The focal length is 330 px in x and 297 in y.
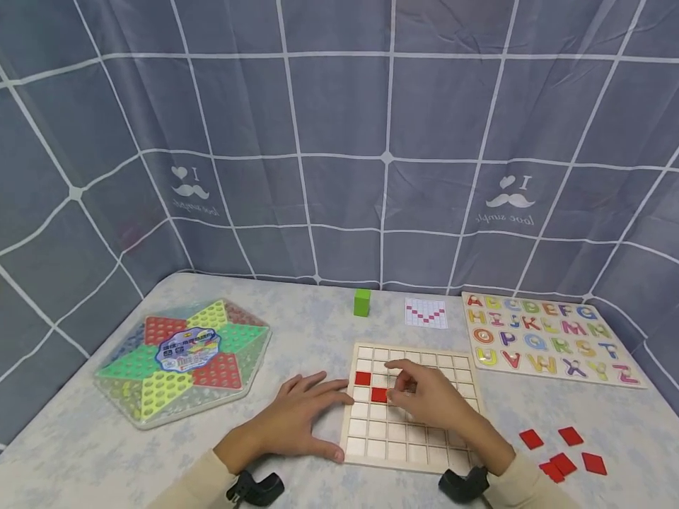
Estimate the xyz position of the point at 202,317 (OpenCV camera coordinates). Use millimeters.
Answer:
(-269, 140, 680)

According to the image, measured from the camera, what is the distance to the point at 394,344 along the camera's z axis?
2.097 ft

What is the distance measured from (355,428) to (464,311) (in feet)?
1.179

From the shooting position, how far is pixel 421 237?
2.162 feet

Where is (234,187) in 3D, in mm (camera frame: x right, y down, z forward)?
(-195, -139, 637)

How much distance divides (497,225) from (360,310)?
0.337m

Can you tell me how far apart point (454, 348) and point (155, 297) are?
641 mm

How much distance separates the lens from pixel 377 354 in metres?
0.618

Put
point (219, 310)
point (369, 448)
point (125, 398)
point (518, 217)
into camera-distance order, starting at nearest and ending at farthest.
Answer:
1. point (369, 448)
2. point (125, 398)
3. point (518, 217)
4. point (219, 310)

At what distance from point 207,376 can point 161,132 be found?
483mm

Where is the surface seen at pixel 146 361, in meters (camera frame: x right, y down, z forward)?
(-0.330, 0.205, 0.594)

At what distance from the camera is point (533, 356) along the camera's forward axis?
60.7cm

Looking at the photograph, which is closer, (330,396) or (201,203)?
(330,396)

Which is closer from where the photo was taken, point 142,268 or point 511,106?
point 511,106

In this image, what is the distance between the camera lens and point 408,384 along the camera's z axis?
0.545m

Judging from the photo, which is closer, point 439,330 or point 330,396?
point 330,396

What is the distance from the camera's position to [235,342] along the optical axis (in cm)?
62.8

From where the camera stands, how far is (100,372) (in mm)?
581

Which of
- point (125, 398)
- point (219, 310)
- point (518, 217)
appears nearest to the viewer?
point (125, 398)

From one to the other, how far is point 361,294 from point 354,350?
0.404ft

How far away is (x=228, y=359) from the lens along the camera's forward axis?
0.599 metres

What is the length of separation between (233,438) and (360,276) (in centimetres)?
43.0

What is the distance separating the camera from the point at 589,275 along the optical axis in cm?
67.8
